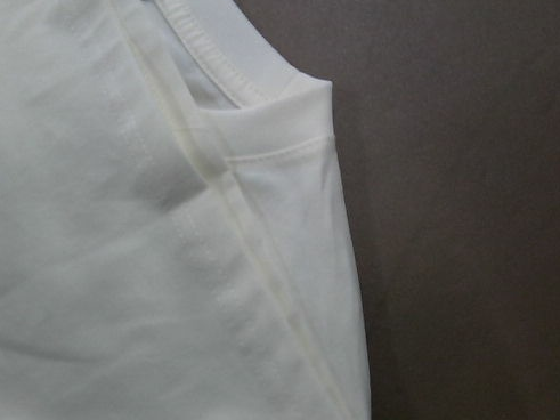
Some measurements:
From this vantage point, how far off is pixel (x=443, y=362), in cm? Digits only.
19
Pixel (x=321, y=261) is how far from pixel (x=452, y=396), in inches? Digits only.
3
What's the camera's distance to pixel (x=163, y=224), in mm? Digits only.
207
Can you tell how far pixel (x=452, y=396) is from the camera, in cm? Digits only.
18
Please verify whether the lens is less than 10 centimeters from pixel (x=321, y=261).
No.
